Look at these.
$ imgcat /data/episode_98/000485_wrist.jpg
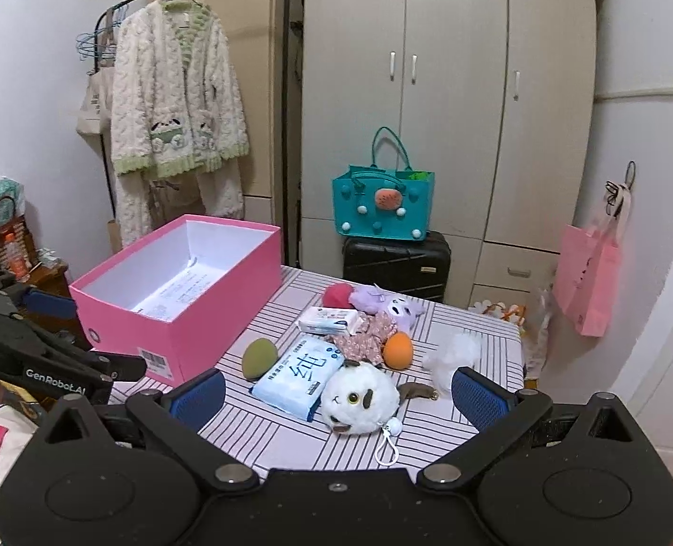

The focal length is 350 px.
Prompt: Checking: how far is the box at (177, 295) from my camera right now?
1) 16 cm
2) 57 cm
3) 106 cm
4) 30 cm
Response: 2

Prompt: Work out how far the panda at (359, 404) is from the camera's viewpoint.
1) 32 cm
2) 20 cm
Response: 1

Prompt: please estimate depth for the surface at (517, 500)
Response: 4 cm

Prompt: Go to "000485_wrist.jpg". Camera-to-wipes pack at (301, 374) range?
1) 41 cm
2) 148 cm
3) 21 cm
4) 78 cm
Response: 1

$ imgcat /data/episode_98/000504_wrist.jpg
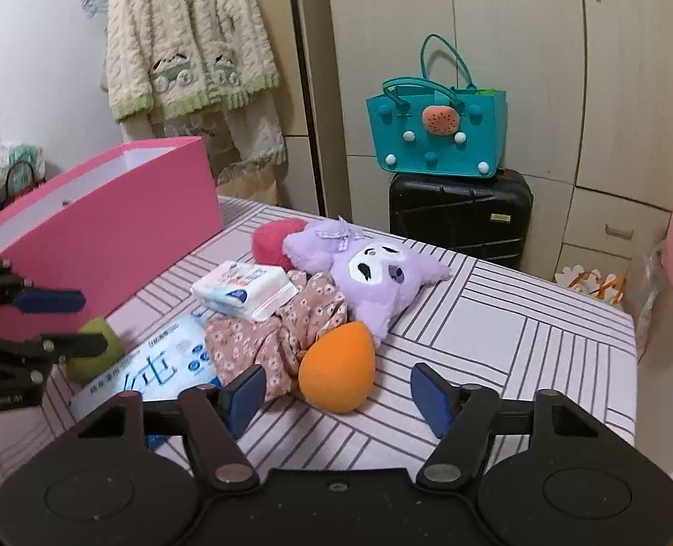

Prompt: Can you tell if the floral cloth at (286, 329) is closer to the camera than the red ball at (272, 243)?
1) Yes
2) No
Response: 1

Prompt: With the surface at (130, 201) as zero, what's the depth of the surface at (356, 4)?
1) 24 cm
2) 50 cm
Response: 2

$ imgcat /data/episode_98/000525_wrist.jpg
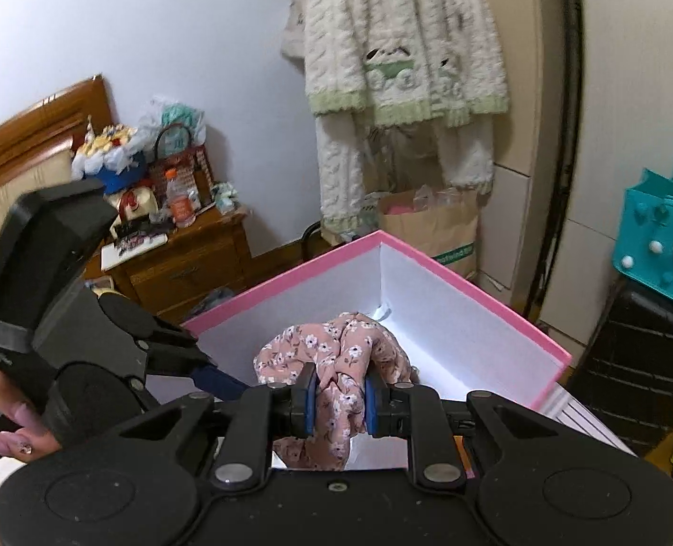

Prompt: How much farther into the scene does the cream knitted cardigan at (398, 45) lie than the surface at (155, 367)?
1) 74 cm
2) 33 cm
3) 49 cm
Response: 3

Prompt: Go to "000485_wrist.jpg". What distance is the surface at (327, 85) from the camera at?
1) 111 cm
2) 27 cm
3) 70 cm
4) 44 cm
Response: 1

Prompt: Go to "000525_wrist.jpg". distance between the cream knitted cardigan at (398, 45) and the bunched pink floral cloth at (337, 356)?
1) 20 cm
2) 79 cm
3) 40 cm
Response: 2

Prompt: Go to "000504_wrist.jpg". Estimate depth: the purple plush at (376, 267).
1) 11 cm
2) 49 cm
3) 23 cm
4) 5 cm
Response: 3

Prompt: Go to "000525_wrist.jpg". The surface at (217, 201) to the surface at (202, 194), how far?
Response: 5 cm

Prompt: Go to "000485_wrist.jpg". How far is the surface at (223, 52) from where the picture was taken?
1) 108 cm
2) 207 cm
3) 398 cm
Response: 1

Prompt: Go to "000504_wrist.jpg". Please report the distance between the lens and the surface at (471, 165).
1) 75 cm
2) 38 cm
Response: 1

